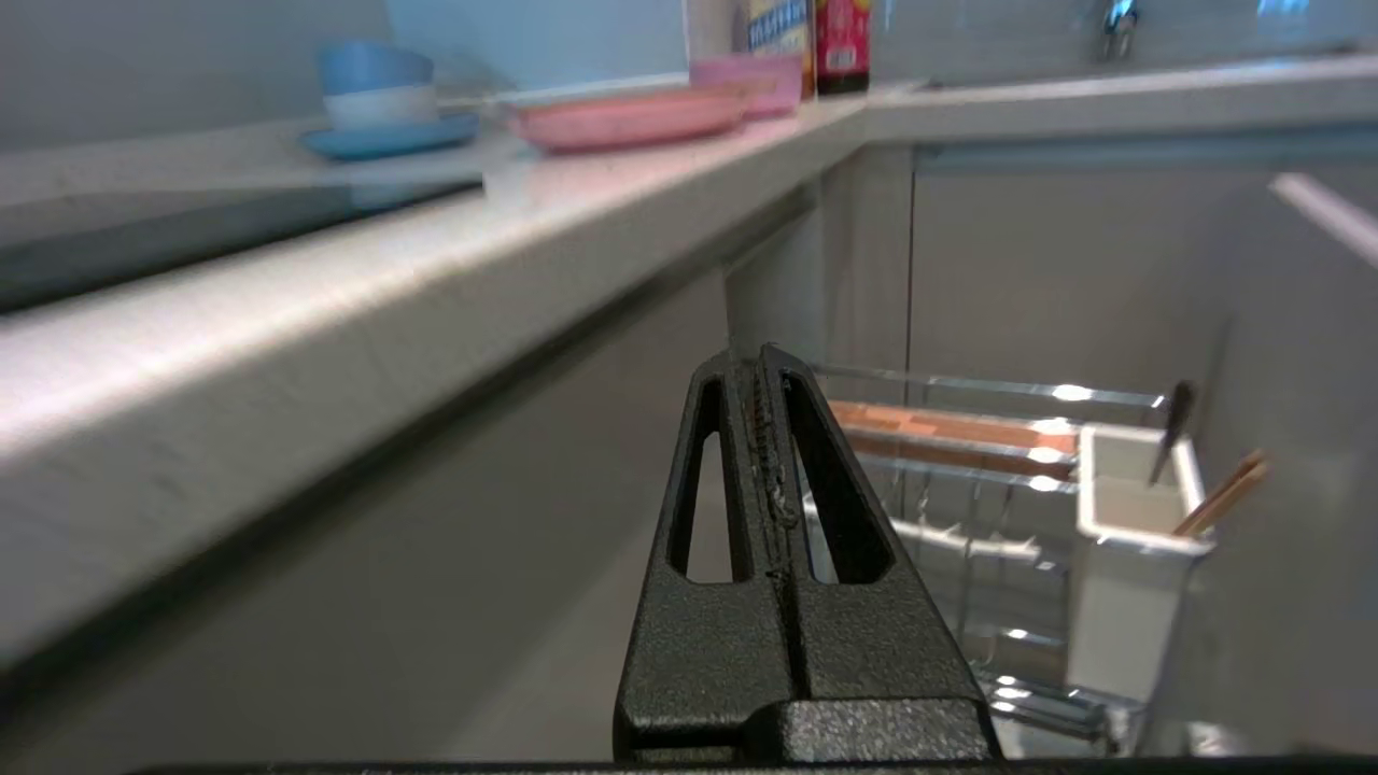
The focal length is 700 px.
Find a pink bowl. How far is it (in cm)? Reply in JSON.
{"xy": [676, 114], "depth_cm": 49.9}
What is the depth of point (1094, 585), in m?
0.517
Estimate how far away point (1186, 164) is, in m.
0.649
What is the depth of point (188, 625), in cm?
20.5
